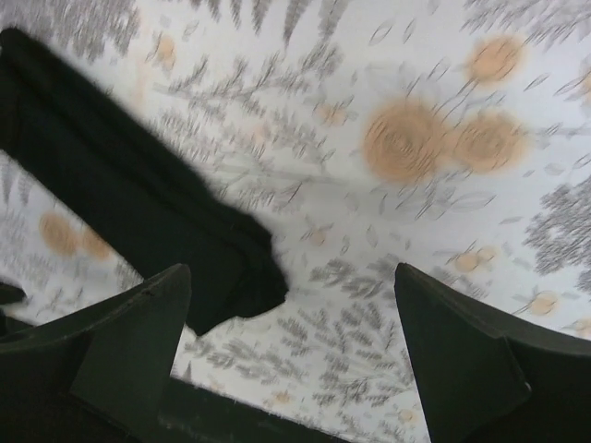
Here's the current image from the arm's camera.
### I'd like to know the distance between the spot at pixel (66, 46) and the spot at pixel (32, 422). Answer in cm. Leave out the unit.
25.8

### the depth at the spot at pixel (459, 79), in cm? Leave out the unit.
17.8

### Distance between the spot at pixel (323, 423) and the spot at pixel (271, 385) please
Answer in cm. Leave out the unit.
5.1

### Compute the depth of the spot at pixel (271, 385) in camera coordinates. Answer in cm. Leave out the unit.
29.2

### is the camera less than 9 cm away from the spot at pixel (400, 218)
No.

### The spot at pixel (66, 46) and the spot at pixel (32, 422): which is further from the camera?
spot at pixel (66, 46)

### The spot at pixel (159, 87) is how far from the camera, in cm? Leave out the unit.
23.0

### Checking: how far is the spot at pixel (323, 423) from my camera right now, in cm? Leave out the unit.
29.0

